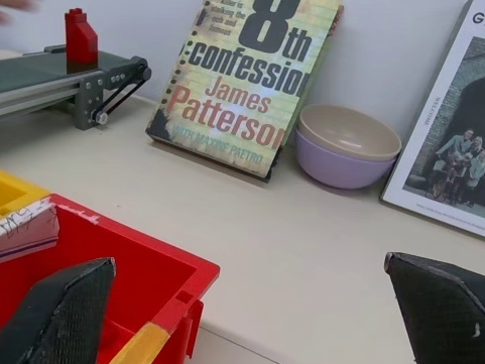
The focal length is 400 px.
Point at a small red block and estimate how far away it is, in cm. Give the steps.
Location: (79, 35)
Edge pixels: (66, 36), (97, 36)
Span in the image = 97 − 66 = 31 px
Real span ≈ 4.1 cm
Depth = focal length × real span / span in the image = 400 × 4.1 / 31 = 52.9 cm
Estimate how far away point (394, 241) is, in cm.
46.3
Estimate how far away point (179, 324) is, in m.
0.210
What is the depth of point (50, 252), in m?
0.256
